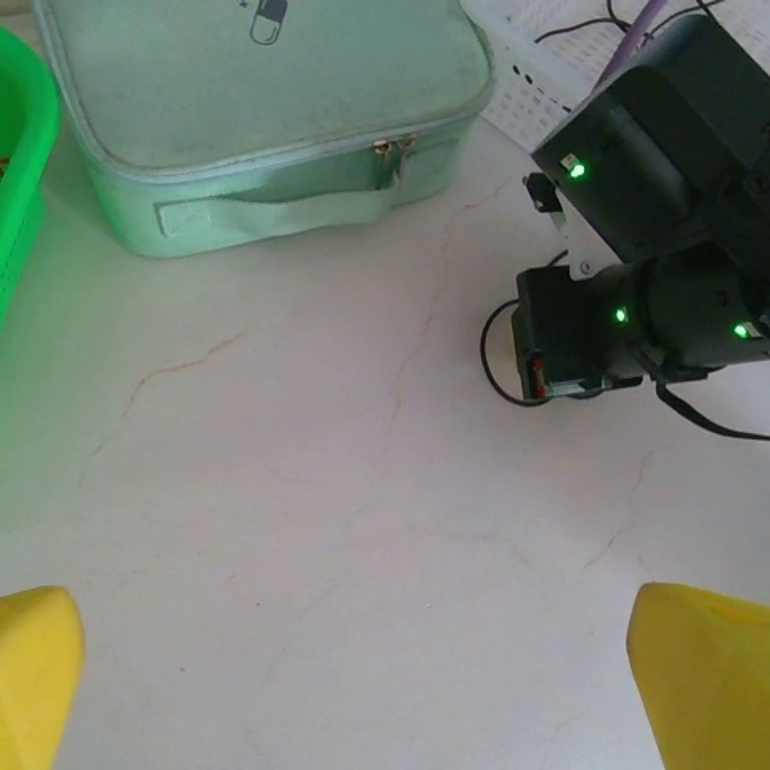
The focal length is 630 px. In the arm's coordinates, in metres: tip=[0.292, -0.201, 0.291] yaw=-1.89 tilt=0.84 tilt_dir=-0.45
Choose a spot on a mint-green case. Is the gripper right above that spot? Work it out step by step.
Mint-green case: at (233, 113)
Going straight down, the gripper lands at: (286, 631)
Offset right in the picture ≈ -0.039 m
Offset up in the picture ≈ 0.269 m
Picture right, in the arm's axes = (cos(yaw), sin(yaw)) = (cos(-1.89), sin(-1.89)) = (-0.314, -0.949)
Picture up, in the arm's axes = (-sin(yaw), cos(yaw)) = (0.949, -0.314)
Move = offset right × picture right + offset up × picture up = -0.039 × (-0.314, -0.949) + 0.269 × (0.949, -0.314) = (0.268, -0.047) m
Target = tip + move = (0.292, -0.201) + (0.268, -0.047) = (0.560, -0.248) m
Distance to move = √(0.268² + (-0.047)²) = 0.272 m
Lined up (within 0.02 m)? 0.272 ≥ 0.02, so no
